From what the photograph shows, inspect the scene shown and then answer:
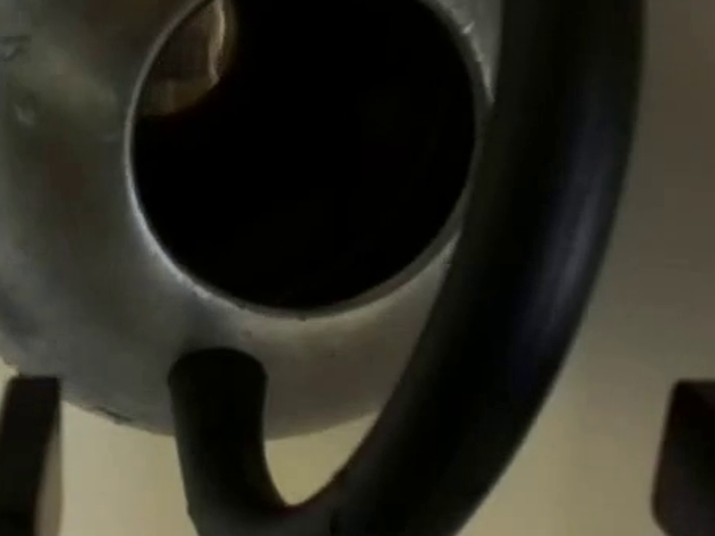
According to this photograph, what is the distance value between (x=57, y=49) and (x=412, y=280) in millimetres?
88

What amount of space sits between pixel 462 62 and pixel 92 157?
77 mm

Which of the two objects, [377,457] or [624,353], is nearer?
[377,457]

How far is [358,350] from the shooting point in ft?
0.838

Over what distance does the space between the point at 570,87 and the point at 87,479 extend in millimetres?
274

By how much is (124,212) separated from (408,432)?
0.104 meters

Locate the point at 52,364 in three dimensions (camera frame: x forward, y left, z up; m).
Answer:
(0.275, 0.074, -0.024)

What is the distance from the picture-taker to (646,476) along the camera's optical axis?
386mm

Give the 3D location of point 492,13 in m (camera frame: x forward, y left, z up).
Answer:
(0.241, -0.026, 0.050)

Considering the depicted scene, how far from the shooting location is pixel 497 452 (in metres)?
0.153

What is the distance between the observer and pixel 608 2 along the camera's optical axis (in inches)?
5.90

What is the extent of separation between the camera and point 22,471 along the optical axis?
0.125 metres

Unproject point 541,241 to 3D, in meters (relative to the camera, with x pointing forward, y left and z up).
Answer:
(0.144, -0.021, 0.003)

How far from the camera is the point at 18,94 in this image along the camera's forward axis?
9.33 inches

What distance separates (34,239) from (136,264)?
2.7 cm

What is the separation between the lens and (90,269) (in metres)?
0.248

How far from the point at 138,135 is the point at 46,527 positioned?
120 millimetres

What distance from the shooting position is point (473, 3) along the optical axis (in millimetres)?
239

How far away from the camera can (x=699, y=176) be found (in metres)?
0.359
